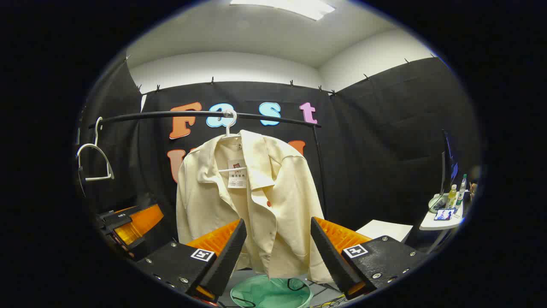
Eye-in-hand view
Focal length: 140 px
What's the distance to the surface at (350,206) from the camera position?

Approx. 121 centimeters.

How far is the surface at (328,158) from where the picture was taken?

Approx. 125 centimeters.

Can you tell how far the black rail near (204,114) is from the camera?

Approx. 35 centimeters.

